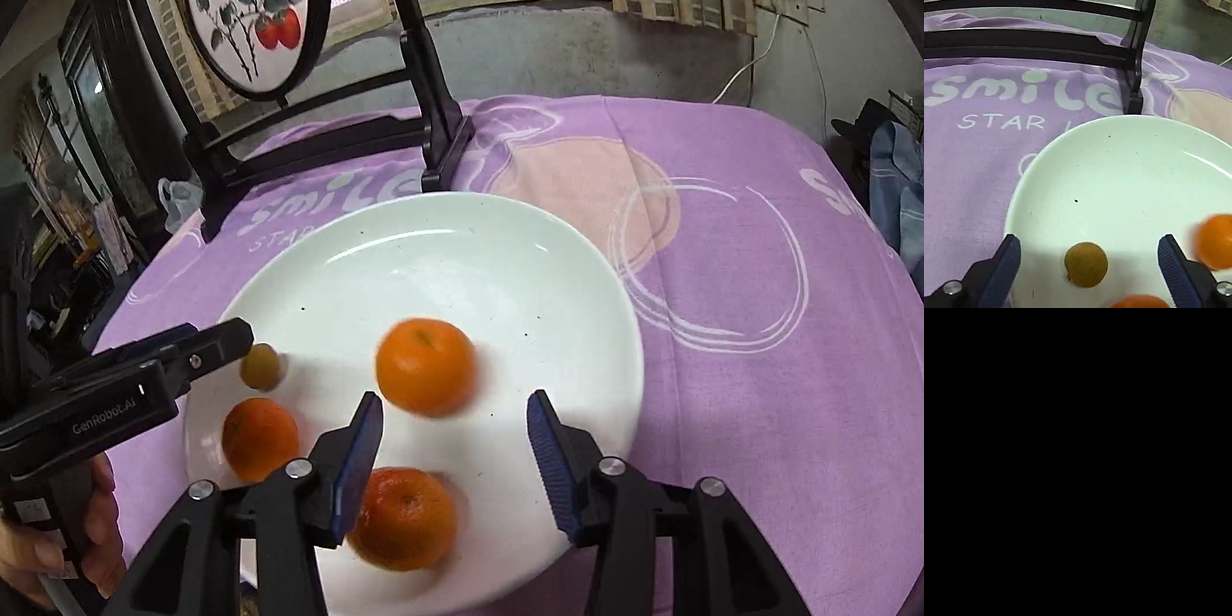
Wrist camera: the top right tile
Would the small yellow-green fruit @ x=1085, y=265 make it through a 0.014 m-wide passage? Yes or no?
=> no
